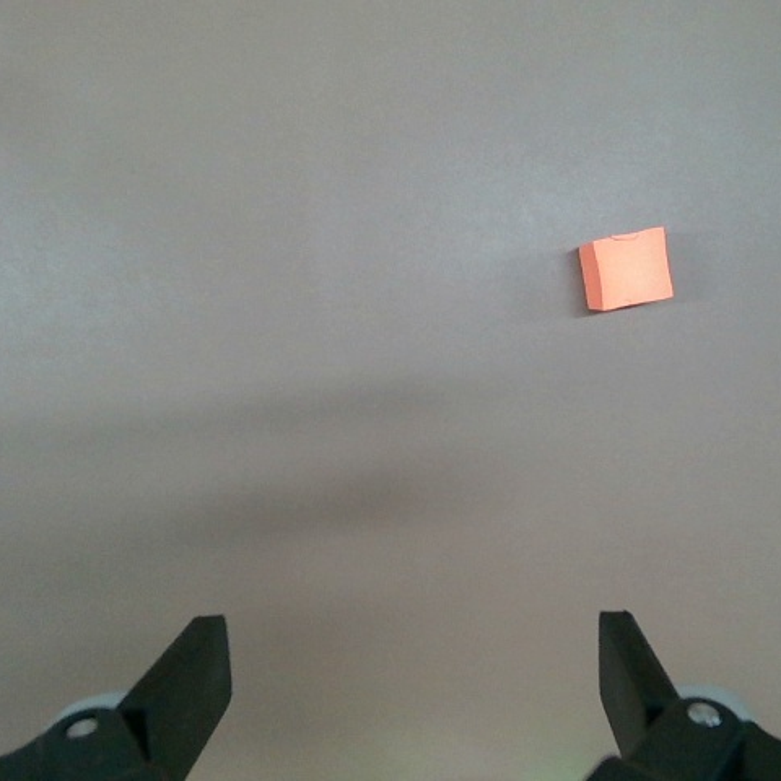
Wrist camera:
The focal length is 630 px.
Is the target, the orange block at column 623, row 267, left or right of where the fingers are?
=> Right.
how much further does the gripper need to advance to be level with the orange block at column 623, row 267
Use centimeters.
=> 39.2 cm.
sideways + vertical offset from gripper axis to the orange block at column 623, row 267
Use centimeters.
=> Right 15.8 cm and up 12.3 cm.
